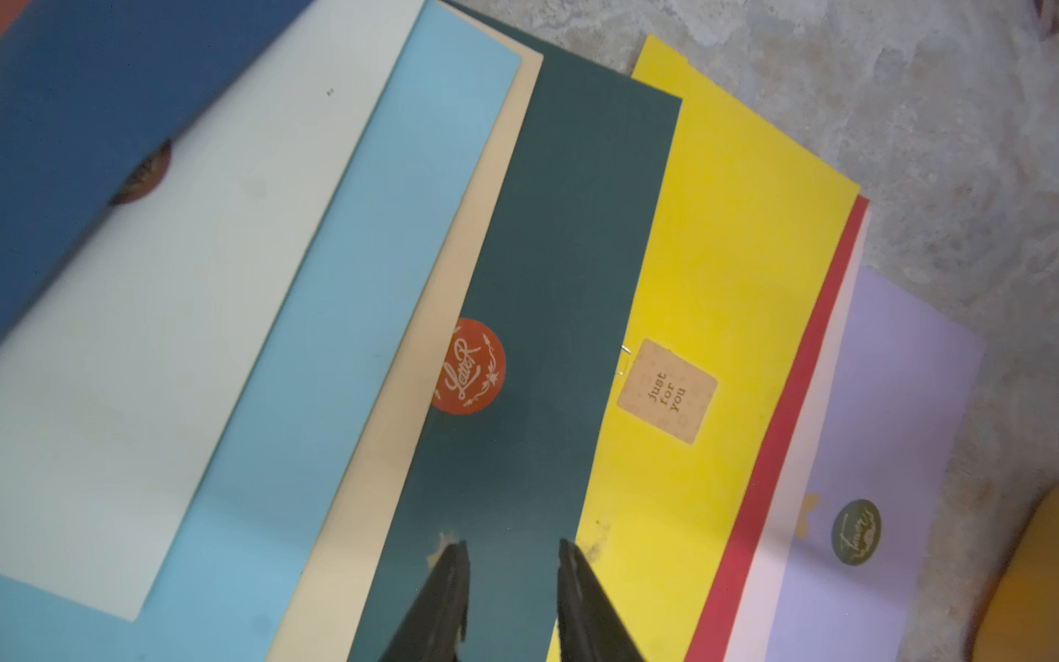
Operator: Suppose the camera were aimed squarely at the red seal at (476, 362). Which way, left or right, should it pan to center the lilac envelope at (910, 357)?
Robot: Right.
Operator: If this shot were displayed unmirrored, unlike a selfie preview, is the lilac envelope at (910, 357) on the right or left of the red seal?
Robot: Right.
